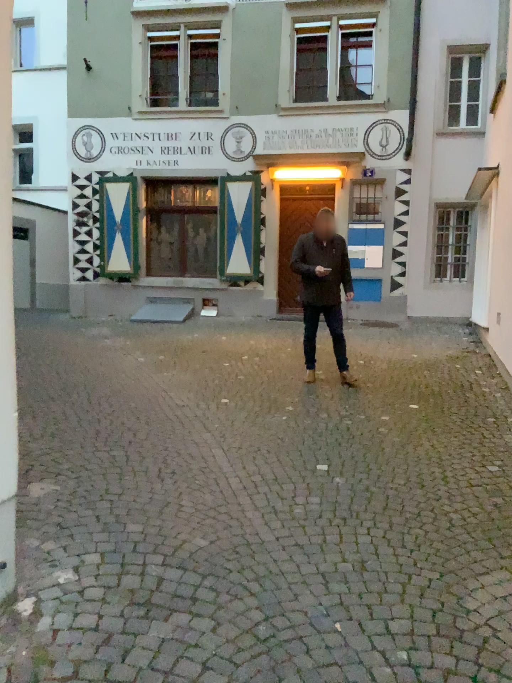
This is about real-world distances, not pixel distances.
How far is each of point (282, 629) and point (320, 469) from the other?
1516mm

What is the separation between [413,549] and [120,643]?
1.34 m

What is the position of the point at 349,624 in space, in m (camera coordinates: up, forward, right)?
(-1.05, 2.04, 0.34)

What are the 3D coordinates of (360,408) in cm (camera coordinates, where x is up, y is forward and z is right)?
(-61, 467, 87)

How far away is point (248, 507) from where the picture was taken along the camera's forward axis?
9.71ft

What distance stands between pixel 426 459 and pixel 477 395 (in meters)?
1.61

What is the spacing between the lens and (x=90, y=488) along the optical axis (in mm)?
2971

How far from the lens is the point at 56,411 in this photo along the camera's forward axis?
4.21m

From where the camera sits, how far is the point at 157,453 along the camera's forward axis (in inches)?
141

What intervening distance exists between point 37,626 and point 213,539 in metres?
0.89

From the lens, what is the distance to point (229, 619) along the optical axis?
2016 millimetres

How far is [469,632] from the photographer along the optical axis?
2012 mm

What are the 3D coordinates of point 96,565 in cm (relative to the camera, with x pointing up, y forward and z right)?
(-92, 225, -63)

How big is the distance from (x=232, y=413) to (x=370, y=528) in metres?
1.97

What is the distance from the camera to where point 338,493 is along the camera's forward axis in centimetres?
313

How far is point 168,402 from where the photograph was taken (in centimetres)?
471

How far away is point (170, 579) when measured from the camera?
7.29ft
